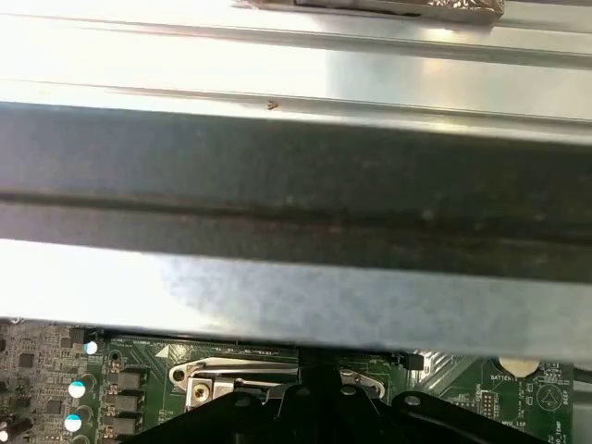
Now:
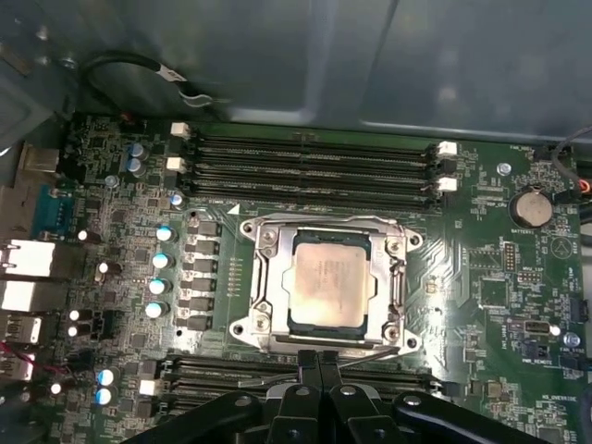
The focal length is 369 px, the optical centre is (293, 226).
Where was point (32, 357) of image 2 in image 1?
out of view
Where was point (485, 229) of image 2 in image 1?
[459, 376]
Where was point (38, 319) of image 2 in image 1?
out of view
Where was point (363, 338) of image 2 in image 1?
out of view
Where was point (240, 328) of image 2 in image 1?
out of view
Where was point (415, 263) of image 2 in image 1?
hidden
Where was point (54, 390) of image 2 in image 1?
out of view
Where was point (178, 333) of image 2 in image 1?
out of view
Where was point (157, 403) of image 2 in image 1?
out of view
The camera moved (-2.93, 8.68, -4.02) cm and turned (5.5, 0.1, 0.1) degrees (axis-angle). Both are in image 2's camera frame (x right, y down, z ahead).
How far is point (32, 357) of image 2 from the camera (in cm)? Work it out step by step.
Match in image 1: out of view, so can't triangulate
Estimated depth ≈ 18.1 cm
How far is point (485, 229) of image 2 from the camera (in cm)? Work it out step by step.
Match in image 1: (459, 376)
Lens distortion: small
Corrected for the turn = (459, 376) rotated by (-5.5, -0.1, -0.1) degrees = (466, 419)
Shift in y = 419 - 229 = 190 px
Pixels from centre = 419 - 226 = 193 px
Depth = (focal length × move down - pixels from centre × move ahead) / shift = (369 × 8.68 - 193 × (-4.02)) / 190 = (3202.92 - (-775.86)) / 190 = 3978.78 / 190 = 20.9 cm
